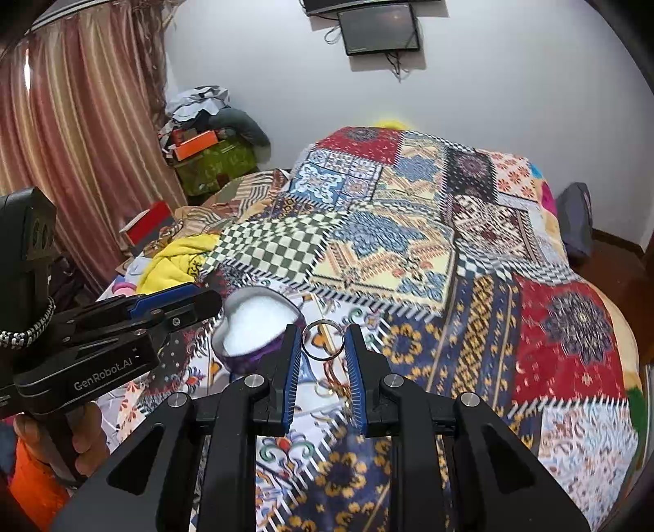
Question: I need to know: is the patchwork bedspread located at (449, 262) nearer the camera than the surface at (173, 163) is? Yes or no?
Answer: yes

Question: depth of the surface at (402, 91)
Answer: 105.4 cm

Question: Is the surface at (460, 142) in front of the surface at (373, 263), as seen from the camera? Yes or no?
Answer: no

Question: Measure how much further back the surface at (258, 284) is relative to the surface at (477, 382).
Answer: 14.3 cm

